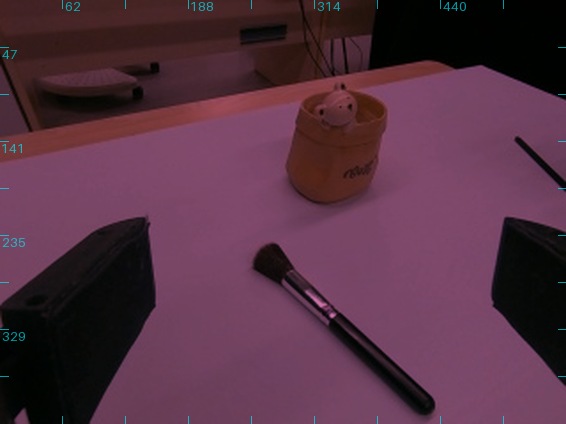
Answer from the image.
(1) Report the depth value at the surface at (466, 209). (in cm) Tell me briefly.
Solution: Depth: 35.4 centimetres.
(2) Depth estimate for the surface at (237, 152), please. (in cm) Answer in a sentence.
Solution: I'd say 40.8 centimetres.
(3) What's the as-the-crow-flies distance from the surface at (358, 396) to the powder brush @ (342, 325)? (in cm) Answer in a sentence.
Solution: It comes to 4.1 centimetres.
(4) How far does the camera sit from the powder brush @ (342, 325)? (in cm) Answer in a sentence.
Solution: The camera is 24.1 centimetres from the powder brush @ (342, 325).
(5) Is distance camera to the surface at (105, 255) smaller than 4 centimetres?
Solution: No.
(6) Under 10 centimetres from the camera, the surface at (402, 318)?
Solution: No.
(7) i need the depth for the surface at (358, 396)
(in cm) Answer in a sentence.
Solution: It's 21.6 centimetres away.
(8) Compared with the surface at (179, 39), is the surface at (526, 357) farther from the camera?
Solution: No.
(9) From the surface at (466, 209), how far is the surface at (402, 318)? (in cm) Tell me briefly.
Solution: Looks like 15.0 centimetres.
